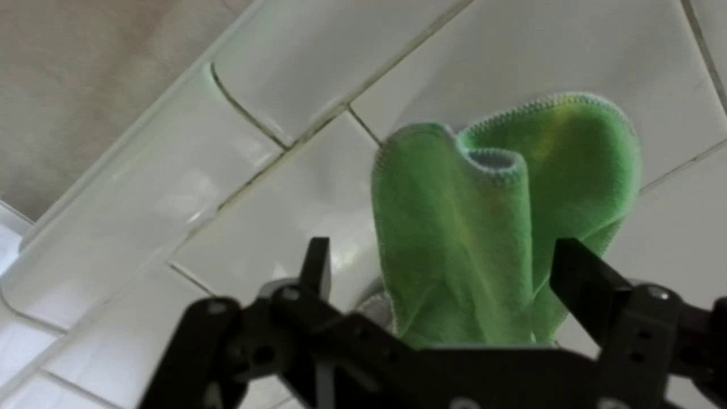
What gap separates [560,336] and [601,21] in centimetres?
16.5

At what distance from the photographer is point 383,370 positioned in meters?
0.08

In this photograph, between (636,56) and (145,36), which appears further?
(145,36)

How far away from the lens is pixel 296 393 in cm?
11.0

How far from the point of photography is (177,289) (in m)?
0.20

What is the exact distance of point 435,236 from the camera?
0.17 meters

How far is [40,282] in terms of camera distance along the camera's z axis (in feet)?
0.64

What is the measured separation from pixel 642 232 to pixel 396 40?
144 mm

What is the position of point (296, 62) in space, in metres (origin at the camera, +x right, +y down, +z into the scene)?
(-0.024, -0.050, 0.147)

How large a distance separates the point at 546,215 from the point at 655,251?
73 mm

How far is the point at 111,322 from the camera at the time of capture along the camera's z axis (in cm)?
21.0

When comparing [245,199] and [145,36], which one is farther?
[145,36]

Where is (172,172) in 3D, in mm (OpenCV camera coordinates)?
(-78, -13, 168)

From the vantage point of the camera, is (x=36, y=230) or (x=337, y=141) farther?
(x=36, y=230)

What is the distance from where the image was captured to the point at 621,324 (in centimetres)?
9.4

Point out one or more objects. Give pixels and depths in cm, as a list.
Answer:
- green cloth [488, 245]: 15.2 cm

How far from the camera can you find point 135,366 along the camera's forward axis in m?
0.23

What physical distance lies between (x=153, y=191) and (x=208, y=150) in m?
0.03
